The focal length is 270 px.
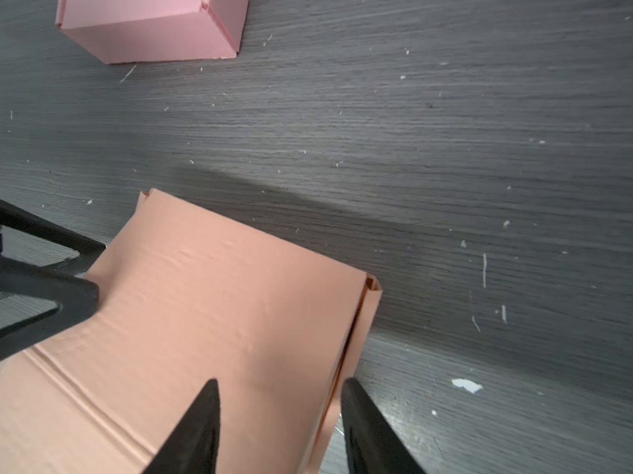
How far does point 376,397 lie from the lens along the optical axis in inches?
6.39

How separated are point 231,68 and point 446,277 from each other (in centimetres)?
20.0

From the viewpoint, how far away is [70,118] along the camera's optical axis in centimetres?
24.4

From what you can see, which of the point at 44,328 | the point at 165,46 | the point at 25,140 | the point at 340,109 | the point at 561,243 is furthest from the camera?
the point at 25,140

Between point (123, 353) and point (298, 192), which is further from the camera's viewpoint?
point (298, 192)

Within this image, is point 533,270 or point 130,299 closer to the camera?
point 130,299

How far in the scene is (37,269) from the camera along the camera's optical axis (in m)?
0.10

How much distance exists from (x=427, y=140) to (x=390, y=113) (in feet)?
0.09

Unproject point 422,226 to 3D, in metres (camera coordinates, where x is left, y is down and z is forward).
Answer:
(-0.059, -0.005, 0.163)

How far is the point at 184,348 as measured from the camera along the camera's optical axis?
0.12 metres

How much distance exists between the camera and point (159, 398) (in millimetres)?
109

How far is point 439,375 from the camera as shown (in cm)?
15.6

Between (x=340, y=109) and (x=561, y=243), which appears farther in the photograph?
(x=340, y=109)

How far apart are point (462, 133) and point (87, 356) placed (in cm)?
22.3

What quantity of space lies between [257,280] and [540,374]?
14.4 centimetres

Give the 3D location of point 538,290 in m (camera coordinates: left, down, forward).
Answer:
(-0.108, 0.025, 0.148)

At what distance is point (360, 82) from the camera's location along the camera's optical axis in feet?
0.58

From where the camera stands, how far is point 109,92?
232 millimetres

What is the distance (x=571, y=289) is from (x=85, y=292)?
23.3 centimetres

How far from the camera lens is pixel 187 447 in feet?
0.20

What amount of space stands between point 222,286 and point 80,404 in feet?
0.27

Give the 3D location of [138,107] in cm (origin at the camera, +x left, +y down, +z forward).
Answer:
(15.9, -10.8, 22.2)

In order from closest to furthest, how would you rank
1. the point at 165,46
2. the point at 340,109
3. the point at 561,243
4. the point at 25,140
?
the point at 561,243, the point at 340,109, the point at 165,46, the point at 25,140
